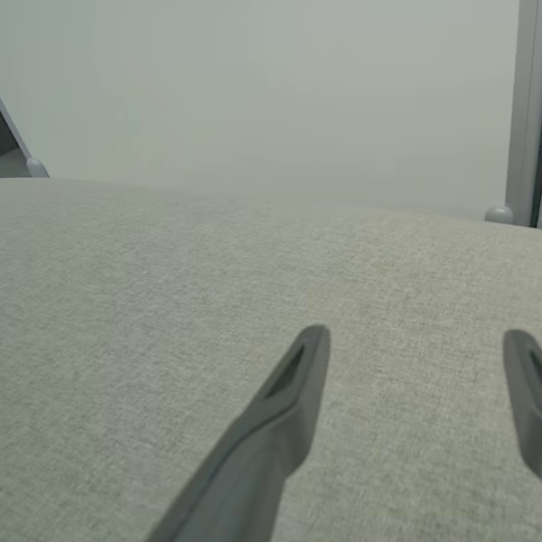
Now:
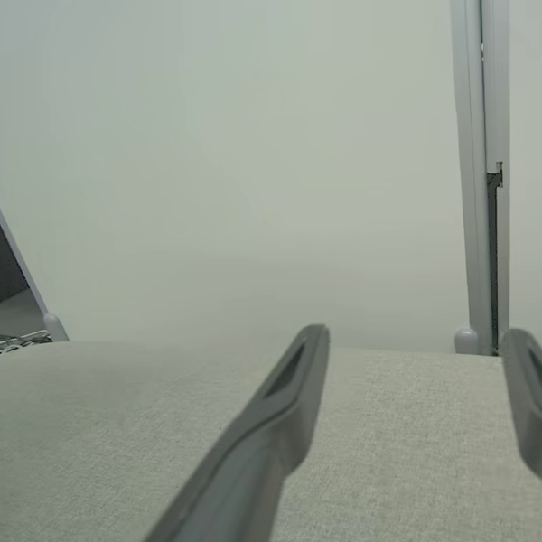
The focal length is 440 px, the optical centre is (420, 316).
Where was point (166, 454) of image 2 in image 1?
[70, 310]
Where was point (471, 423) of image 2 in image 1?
[506, 306]
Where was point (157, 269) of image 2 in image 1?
[139, 107]
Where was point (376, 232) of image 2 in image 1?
[398, 65]
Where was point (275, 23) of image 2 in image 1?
out of view
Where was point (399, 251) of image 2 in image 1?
[427, 94]
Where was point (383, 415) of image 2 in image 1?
[377, 285]
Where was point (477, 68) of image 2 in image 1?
out of view
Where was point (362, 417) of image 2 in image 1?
[347, 285]
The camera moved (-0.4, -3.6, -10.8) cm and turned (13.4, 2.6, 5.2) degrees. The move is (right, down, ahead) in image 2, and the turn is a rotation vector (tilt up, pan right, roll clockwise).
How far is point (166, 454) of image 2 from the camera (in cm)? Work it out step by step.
In image 1: (70, 310)
Lens distortion: too large to triangulate
Estimated depth: about 31.6 cm
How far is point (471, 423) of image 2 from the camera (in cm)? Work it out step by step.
In image 1: (506, 306)
Lens distortion: small
Corrected for the turn = (506, 306) rotated by (-13.4, -2.6, -5.2) degrees = (490, 403)
Shift in y = 403 - 423 = -20 px
Pixels from centre = 403 - 316 = 87 px
Depth = (focal length * move down - pixels from centre * move ahead) / shift = (440 * (-3.6) - 87 * (-10.8)) / (-20) = (-1584 - (-939.6)) / (-20) = -644.4 / (-20) = 32.2 cm
